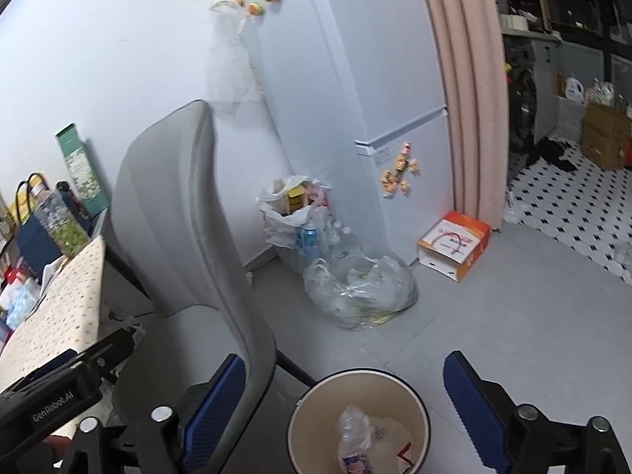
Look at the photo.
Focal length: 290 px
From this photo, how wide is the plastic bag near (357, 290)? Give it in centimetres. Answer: 34.9cm, roughly.
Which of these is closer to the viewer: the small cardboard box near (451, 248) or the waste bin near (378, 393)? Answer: The waste bin, I think.
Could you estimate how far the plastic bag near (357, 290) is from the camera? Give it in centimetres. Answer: The camera is 93.6cm from the plastic bag near (357, 290).
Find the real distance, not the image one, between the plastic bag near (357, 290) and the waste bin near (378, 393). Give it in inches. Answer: I get 17.4in.
